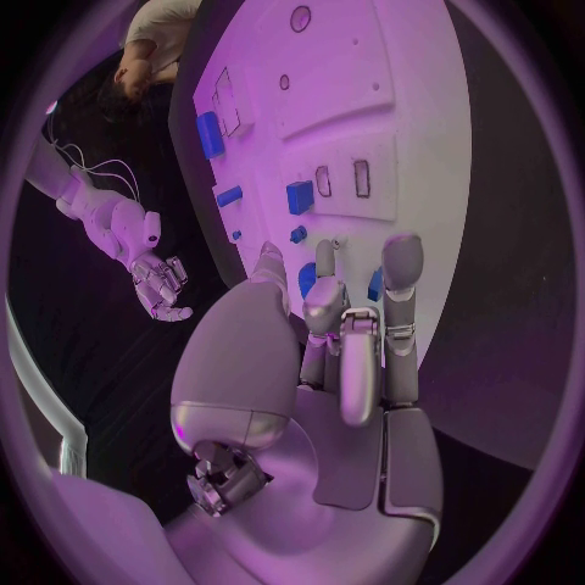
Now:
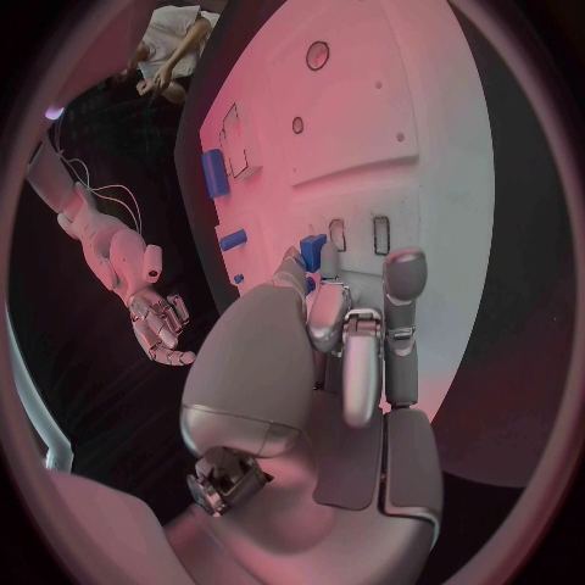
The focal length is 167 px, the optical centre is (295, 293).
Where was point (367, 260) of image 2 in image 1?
[350, 203]
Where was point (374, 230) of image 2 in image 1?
[355, 174]
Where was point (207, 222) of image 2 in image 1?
[204, 183]
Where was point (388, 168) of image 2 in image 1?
[367, 117]
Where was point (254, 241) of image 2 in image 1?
[249, 196]
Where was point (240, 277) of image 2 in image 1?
[238, 233]
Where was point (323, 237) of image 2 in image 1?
[309, 182]
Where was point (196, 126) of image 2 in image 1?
[190, 91]
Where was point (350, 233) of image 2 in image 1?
[334, 178]
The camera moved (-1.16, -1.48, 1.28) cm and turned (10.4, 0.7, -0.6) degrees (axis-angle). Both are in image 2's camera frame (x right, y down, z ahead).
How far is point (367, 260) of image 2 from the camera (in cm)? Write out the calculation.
In image 1: (350, 203)
Lens distortion: too large to triangulate
Estimated depth ≈ 11.9 cm
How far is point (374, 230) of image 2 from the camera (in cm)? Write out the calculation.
In image 1: (355, 174)
Lens distortion: too large to triangulate
Estimated depth ≈ 10.7 cm
